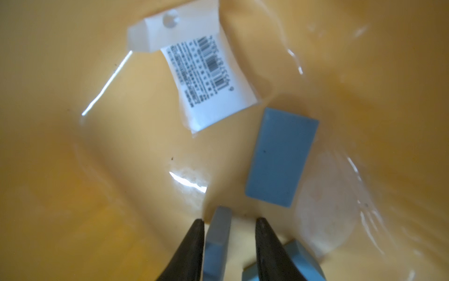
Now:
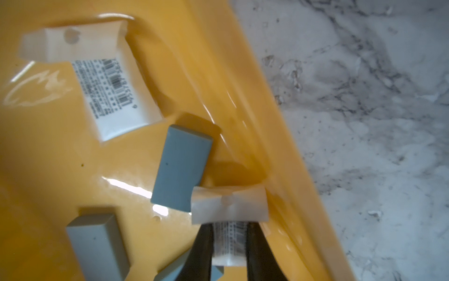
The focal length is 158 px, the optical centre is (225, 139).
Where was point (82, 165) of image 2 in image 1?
[172, 158]
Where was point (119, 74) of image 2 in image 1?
[216, 53]
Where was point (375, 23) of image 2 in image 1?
out of view
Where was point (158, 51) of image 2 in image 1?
[250, 23]
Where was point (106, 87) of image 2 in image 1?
[202, 71]
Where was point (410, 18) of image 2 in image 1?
out of view
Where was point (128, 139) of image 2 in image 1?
[217, 128]
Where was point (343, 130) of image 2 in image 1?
out of view
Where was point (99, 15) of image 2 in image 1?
out of view
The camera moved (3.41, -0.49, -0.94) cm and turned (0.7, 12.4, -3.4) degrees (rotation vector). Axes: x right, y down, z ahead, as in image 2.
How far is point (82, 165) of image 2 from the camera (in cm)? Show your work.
In image 1: (172, 158)
Lens distortion: small
Corrected for the turn = (172, 158) rotated by (-0.7, -12.4, 3.4) degrees = (129, 157)
Disparity in x = 129 - 82 = 47 px
Pixels from centre = 129 - 225 = -96 px
Depth = (focal length × move right - pixels from centre × move ahead) / disparity = (158 × 3.41 - (-96) × (-0.94)) / 47 = (538.78 - 90.24) / 47 = 448.54 / 47 = 9.5 cm
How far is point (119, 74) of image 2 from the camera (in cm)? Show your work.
In image 1: (216, 53)
Lens distortion: small, but non-square pixels can throw off triangulation
Depth ≈ 7.5 cm
